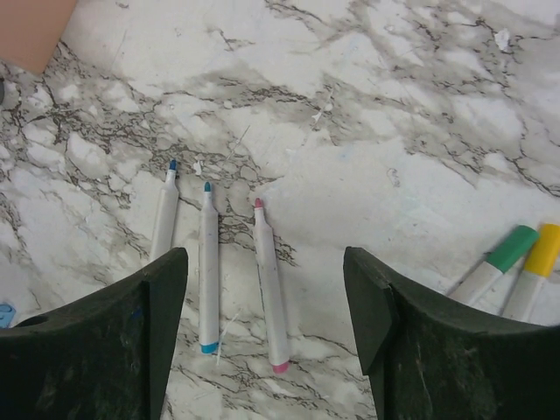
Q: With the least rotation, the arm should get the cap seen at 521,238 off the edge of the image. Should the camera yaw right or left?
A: left
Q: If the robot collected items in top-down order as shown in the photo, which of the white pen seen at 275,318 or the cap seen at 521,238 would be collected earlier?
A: the cap
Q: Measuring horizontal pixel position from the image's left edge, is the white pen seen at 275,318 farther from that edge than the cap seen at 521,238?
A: no
